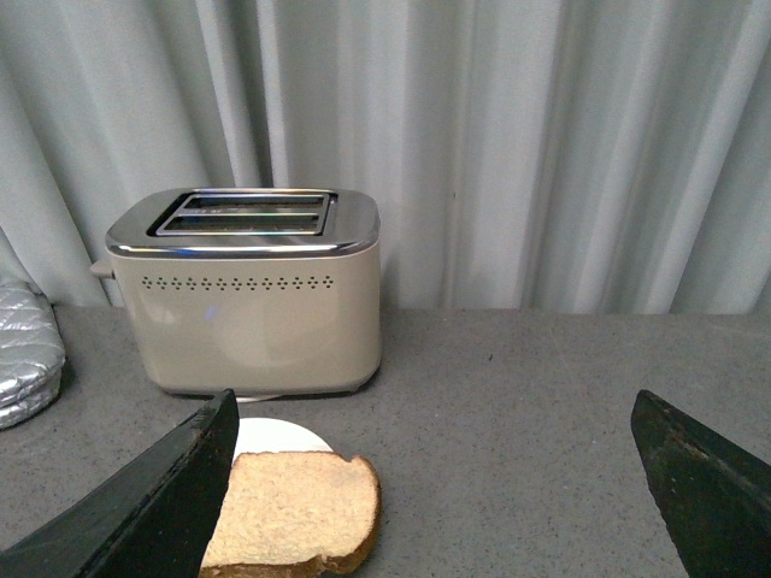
If the image were rotated 90 degrees counterclockwise, would the toaster be above or below the silver quilted mitt?
above

Suppose the picture is mirrored left-to-right. Is the toaster then to the left or right of the silver quilted mitt?
left

